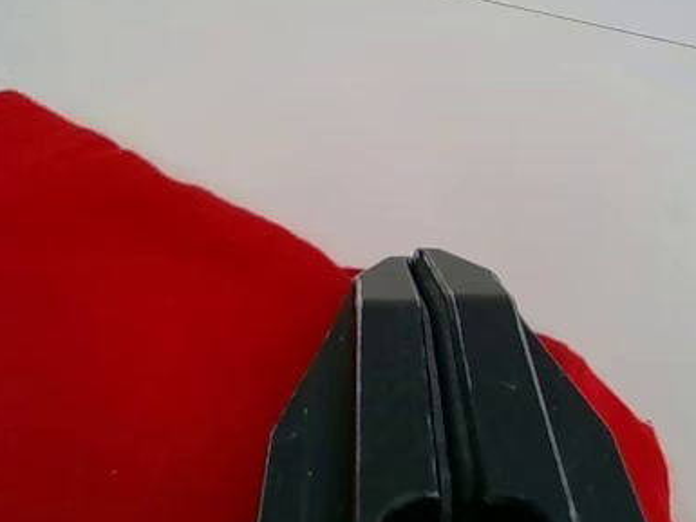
depth of point column 470, row 275
(in cm) Round it. Use a full sentence.
In this image, the depth of point column 470, row 275 is roughly 8 centimetres.

depth of point column 552, row 418
(in cm) Round it. Use a full sentence.
In this image, the depth of point column 552, row 418 is roughly 6 centimetres.

depth of point column 33, row 125
(in cm) Round it. Use a full sentence.
In this image, the depth of point column 33, row 125 is roughly 12 centimetres.

depth of point column 58, row 329
(in cm) Round it. Use a full sentence.
In this image, the depth of point column 58, row 329 is roughly 10 centimetres.

depth of point column 508, row 298
(in cm) Round it. Use a full sentence.
In this image, the depth of point column 508, row 298 is roughly 7 centimetres.

